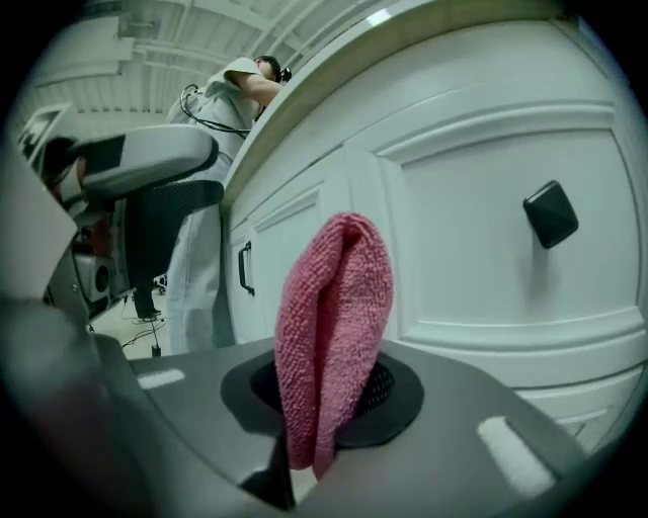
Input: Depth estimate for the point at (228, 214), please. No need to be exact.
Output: I'd estimate 20 in.
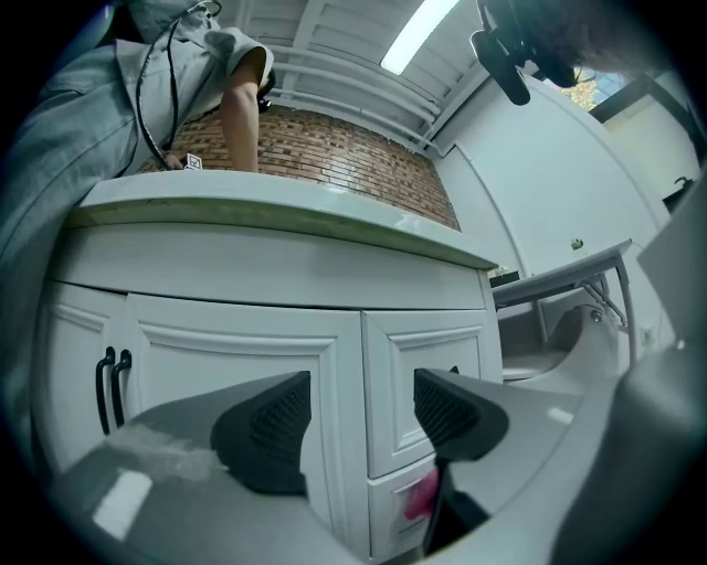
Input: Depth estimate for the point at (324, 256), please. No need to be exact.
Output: I'd estimate 8 in.
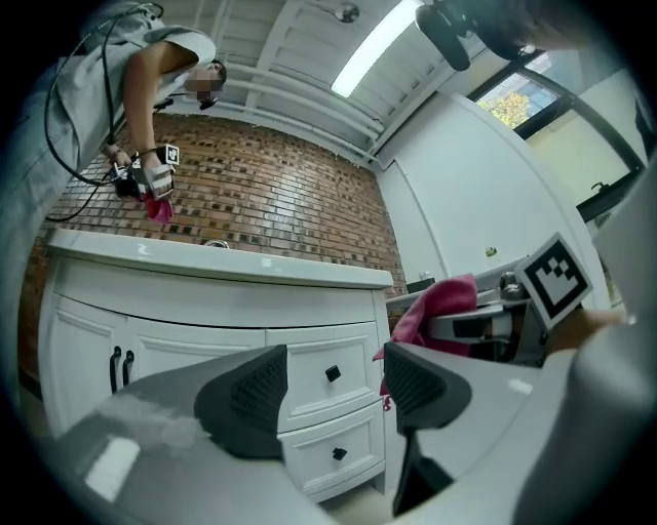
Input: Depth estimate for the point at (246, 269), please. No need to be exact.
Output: I'd estimate 11 in.
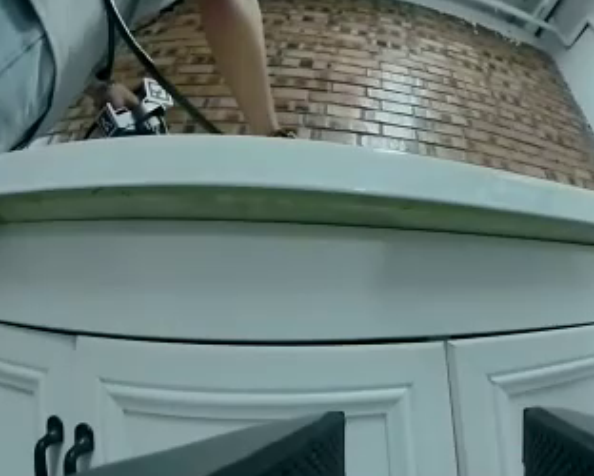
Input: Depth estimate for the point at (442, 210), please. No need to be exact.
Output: I'd estimate 8 in.
